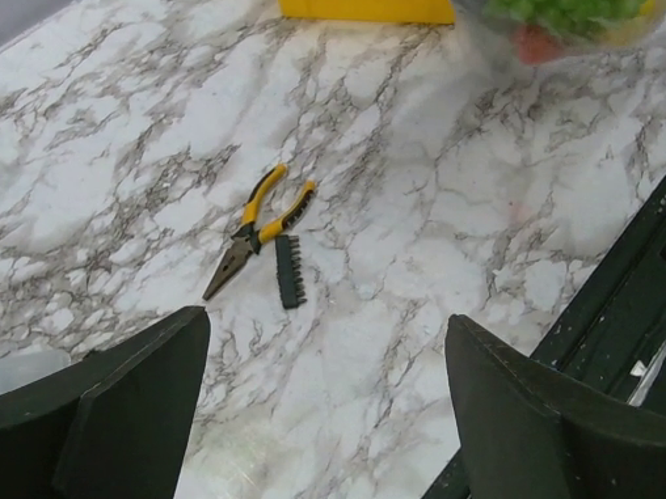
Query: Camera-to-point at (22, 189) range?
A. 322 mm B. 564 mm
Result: B.
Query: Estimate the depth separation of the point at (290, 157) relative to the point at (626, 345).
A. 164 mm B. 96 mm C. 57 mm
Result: B.
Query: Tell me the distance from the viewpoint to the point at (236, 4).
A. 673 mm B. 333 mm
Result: A.
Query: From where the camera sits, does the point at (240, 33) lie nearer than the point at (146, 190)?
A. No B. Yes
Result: A.
